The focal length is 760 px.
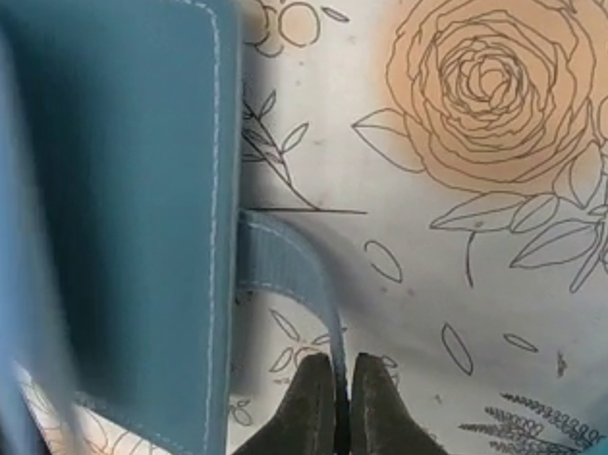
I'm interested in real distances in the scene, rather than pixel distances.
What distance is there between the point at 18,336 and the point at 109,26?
75mm

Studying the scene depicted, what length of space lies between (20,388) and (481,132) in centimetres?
12.1

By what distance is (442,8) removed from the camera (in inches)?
5.22

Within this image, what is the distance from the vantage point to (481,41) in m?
0.13

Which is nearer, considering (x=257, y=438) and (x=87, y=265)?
(x=257, y=438)

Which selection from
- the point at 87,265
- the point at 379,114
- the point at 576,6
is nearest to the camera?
the point at 576,6

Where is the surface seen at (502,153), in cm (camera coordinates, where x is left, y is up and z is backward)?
(-3.7, 1.4, -13.8)

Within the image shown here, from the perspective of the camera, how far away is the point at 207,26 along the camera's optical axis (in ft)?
0.43

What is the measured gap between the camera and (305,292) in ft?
0.53

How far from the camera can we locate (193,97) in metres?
0.14

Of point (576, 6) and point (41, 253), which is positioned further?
point (41, 253)

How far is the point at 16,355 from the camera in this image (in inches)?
6.90

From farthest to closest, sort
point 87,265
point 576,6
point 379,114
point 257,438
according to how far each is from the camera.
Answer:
point 87,265
point 379,114
point 576,6
point 257,438

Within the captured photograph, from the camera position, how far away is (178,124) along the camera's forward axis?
0.14 metres

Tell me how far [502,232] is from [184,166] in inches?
2.44

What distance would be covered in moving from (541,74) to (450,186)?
2.7cm

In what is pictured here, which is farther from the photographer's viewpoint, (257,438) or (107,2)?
(107,2)

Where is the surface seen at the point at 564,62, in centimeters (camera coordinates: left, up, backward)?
(-4.4, 2.8, -12.8)

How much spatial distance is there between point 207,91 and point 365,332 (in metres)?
0.06

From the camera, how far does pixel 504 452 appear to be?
0.539 feet

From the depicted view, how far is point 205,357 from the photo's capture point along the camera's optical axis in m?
0.16

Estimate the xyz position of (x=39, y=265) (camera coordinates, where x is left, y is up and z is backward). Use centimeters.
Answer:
(5.8, -0.8, -16.9)

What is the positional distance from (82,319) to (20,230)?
26 millimetres
